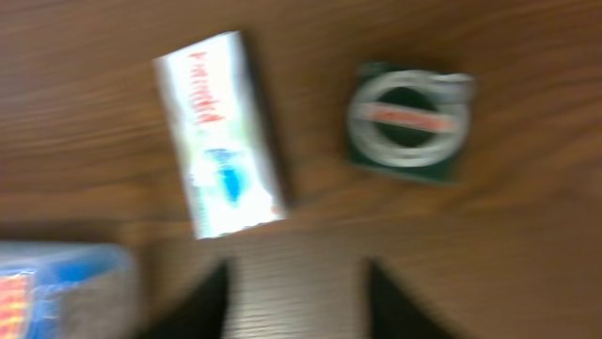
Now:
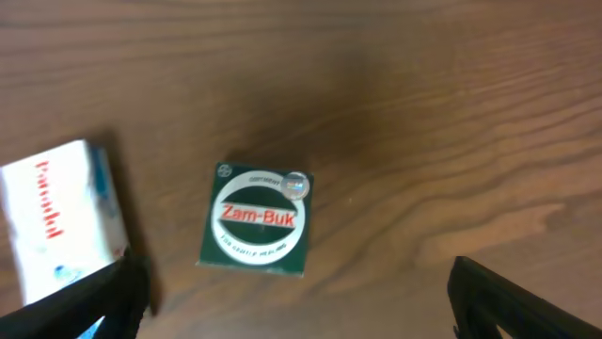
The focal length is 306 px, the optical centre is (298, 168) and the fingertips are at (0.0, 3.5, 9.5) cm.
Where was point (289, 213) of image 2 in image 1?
[443, 117]
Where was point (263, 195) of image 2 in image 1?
[413, 97]
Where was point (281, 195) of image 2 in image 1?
[434, 98]
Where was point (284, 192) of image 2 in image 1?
[437, 95]
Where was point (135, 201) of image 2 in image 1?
[276, 101]
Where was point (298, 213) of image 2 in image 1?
[454, 118]
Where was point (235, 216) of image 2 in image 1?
[381, 116]
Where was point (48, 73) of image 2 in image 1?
out of view
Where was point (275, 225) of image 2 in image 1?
[427, 129]
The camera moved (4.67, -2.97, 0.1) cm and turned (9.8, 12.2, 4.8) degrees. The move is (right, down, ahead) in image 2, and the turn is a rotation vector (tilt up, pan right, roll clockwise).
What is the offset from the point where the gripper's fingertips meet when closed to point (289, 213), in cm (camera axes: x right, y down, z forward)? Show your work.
In image 1: (443, 117)
Lens distortion: small
Corrected for the turn = (443, 117) rotated by (-9.8, -12.2, -4.8) degrees = (366, 163)
Disparity in x = 366 - 289 = 77 px
Pixels from centre = 366 - 298 = 68 px
Depth = (focal length * move right - pixels from centre * move ahead) / disparity = (306 * 4.67 - 68 * 0.1) / 77 = (1429.02 - 6.8) / 77 = 1422.22 / 77 = 18.5 cm
Right of the camera = (x - centre x) * depth / focal length = (289 - 298) * 18.5 / 306 = -0.5 cm
Down from the camera = (y - centre y) * depth / focal length = (213 - 168) * 18.5 / 306 = 2.7 cm
Offset = (right, down, depth) - fingertips = (-0.5, 2.7, 18.5) - (0.0, 3.5, 9.5) = (-0.5, -0.8, 9.0) cm
Is that point where the fingertips would close? no
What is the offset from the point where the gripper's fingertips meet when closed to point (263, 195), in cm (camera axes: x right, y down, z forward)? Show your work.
In image 1: (413, 97)
Lens distortion: small
Corrected for the turn = (413, 97) rotated by (-9.8, -12.2, -4.8) degrees = (338, 147)
Disparity in x = 338 - 263 = 75 px
Pixels from centre = 338 - 298 = 40 px
Depth = (focal length * move right - pixels from centre * move ahead) / disparity = (306 * 4.67 - 40 * 0.1) / 75 = (1429.02 - 4) / 75 = 1425.02 / 75 = 19.0 cm
Right of the camera = (x - centre x) * depth / focal length = (263 - 298) * 19.0 / 306 = -2.2 cm
Down from the camera = (y - centre y) * depth / focal length = (195 - 168) * 19.0 / 306 = 1.7 cm
Offset = (right, down, depth) - fingertips = (-2.2, 1.7, 19.0) - (0.0, 3.5, 9.5) = (-2.2, -1.8, 9.5) cm
Is that point where the fingertips would close? no
